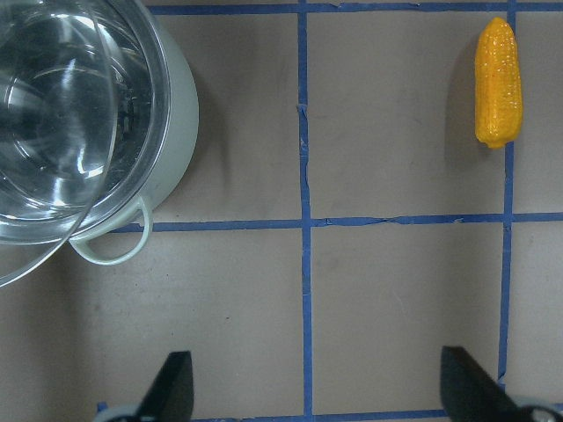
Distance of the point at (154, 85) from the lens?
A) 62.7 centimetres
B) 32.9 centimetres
B
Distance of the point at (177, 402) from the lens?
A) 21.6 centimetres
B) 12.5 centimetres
B
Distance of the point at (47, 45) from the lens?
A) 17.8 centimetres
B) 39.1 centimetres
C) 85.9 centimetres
B
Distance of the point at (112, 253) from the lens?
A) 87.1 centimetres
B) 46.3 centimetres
B
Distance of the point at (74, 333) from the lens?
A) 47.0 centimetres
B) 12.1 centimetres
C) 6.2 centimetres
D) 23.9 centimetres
A
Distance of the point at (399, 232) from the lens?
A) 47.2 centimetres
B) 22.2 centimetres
A
